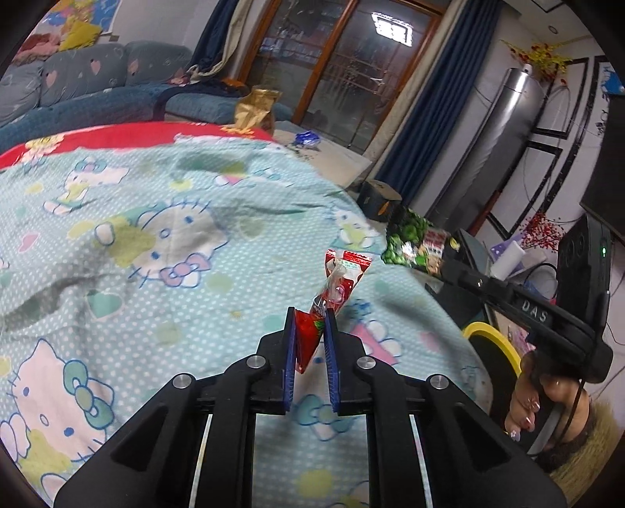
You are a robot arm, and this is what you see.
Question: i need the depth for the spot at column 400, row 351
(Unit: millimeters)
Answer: 194

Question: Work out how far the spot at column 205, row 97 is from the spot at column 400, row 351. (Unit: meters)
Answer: 1.882

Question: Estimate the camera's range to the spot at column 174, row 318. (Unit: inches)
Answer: 5.8

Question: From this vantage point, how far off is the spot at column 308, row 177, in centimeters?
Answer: 35.4

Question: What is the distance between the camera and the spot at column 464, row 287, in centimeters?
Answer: 16.1

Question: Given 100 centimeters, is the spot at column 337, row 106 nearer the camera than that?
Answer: No

